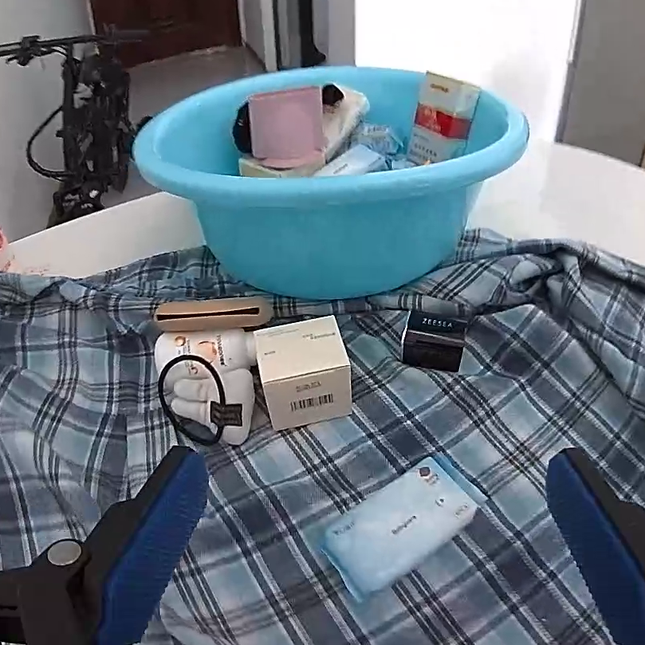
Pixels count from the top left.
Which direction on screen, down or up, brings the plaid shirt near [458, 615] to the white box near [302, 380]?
up

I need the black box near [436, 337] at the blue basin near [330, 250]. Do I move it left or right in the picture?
left

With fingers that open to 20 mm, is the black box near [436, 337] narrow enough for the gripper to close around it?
no

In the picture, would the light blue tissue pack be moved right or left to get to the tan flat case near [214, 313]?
left

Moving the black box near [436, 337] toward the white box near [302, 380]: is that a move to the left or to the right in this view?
left

